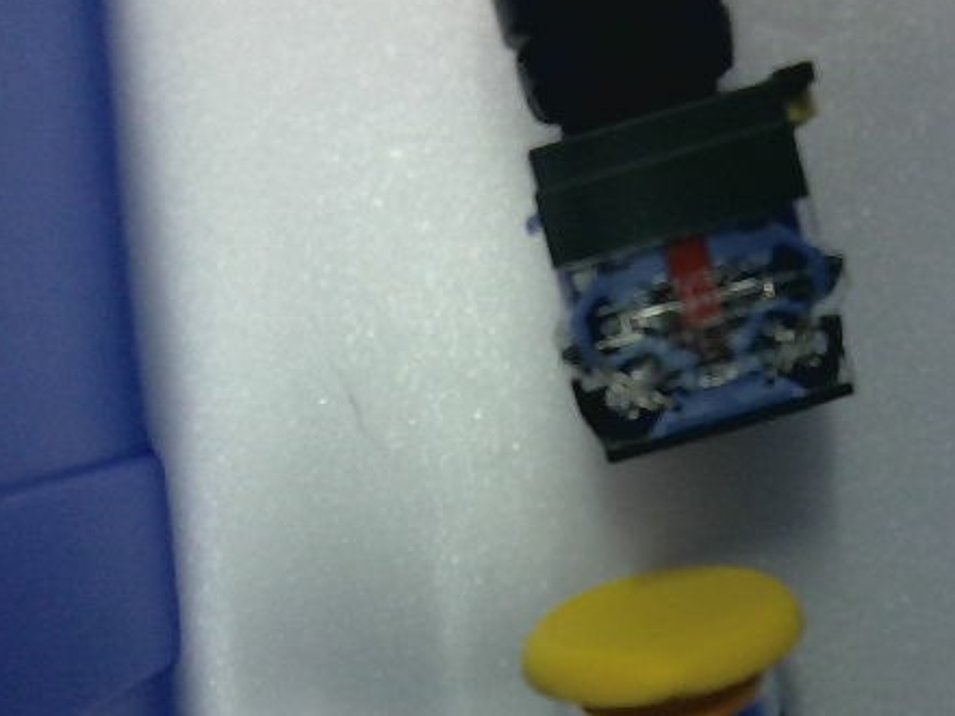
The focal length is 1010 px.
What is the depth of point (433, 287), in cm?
15.9
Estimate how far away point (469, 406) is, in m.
0.161
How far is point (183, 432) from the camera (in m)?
0.161
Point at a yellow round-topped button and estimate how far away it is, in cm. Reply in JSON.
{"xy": [656, 638], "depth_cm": 13.6}
